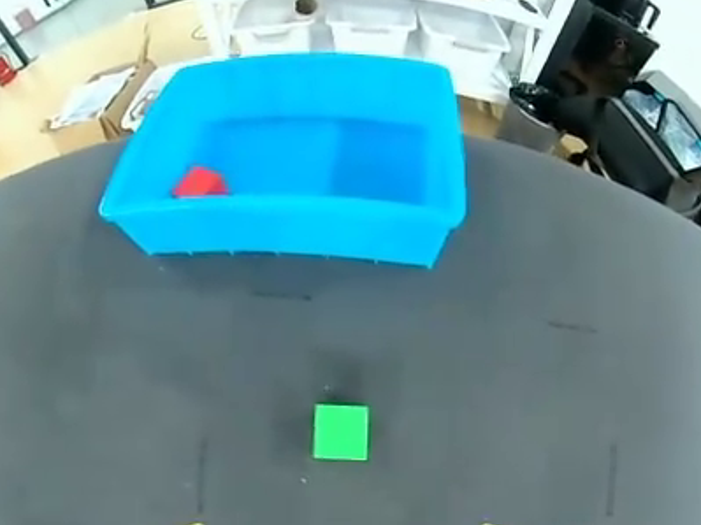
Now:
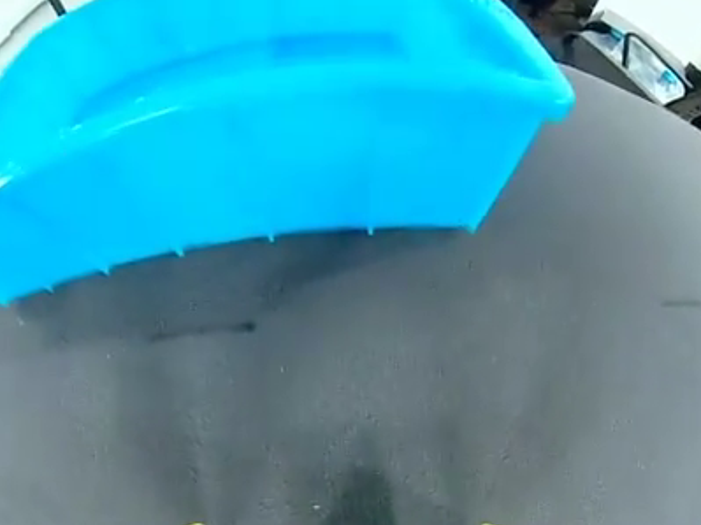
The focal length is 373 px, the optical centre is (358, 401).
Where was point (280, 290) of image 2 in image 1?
[326, 283]
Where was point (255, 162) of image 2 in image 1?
[327, 226]
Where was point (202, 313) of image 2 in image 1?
[286, 287]
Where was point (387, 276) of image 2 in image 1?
[378, 285]
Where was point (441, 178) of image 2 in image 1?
[409, 243]
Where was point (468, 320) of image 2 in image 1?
[414, 312]
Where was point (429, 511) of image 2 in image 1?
[379, 397]
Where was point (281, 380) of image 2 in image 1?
[320, 325]
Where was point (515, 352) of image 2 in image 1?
[436, 331]
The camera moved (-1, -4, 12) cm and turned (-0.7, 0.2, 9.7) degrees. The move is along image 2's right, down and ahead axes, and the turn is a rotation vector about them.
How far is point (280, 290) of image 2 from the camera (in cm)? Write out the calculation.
Same point in image 1: (326, 283)
Lens distortion: small
Corrected for the turn = (326, 283) rotated by (0.7, -0.2, -9.7) degrees = (305, 285)
Shift in x = 305 − 280 = 25 px
Pixels from centre = 305 − 358 = -53 px
Depth = (focal length × move right − pixels from centre × move ahead) ÷ shift = (373 × (-1) − (-53) × 12) ÷ 25 = (-373 − (-636)) ÷ 25 = 263 ÷ 25 = 10.5 cm
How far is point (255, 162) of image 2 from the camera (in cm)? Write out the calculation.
Same point in image 1: (327, 226)
Lens distortion: too large to triangulate
Estimated depth ≈ 7.6 cm
